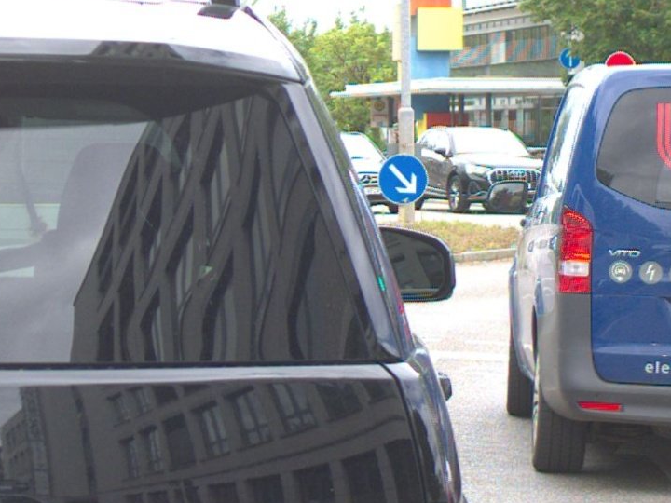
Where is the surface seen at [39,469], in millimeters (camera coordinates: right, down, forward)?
(-348, 256, 3762)

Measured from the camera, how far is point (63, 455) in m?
3.76

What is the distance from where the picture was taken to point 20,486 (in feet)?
12.4

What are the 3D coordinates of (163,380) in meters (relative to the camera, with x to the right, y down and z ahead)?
(-0.20, 0.15, 3.80)

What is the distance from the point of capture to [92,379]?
3.71m

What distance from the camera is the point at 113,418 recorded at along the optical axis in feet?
12.4

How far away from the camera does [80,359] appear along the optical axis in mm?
3953

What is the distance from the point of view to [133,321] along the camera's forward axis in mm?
3923

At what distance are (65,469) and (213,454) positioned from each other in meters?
0.18

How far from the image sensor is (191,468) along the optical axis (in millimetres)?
3760

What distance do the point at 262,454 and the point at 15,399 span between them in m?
0.32

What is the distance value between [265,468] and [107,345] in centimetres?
25

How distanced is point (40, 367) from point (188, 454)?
205 mm

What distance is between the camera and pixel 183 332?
392cm

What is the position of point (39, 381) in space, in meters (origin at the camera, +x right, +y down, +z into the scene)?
(-0.35, 0.15, 3.78)

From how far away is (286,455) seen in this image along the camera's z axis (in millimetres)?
3835

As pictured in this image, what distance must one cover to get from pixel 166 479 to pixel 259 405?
180mm
